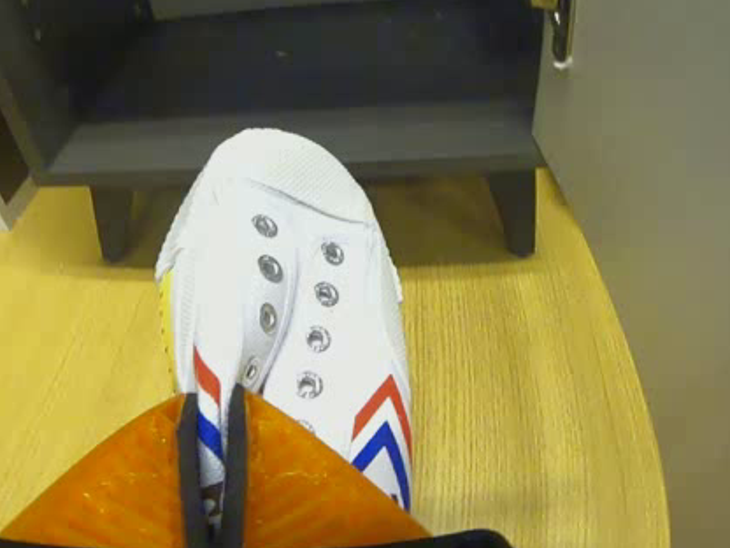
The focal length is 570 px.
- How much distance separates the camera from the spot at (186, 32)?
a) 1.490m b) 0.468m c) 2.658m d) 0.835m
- b)
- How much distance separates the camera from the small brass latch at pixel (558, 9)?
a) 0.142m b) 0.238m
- b)
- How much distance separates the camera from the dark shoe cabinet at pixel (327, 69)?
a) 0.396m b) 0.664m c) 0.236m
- a)
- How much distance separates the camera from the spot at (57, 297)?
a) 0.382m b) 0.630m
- a)
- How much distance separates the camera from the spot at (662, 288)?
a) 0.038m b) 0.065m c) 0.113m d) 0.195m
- d)
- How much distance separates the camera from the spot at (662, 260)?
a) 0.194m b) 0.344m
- a)
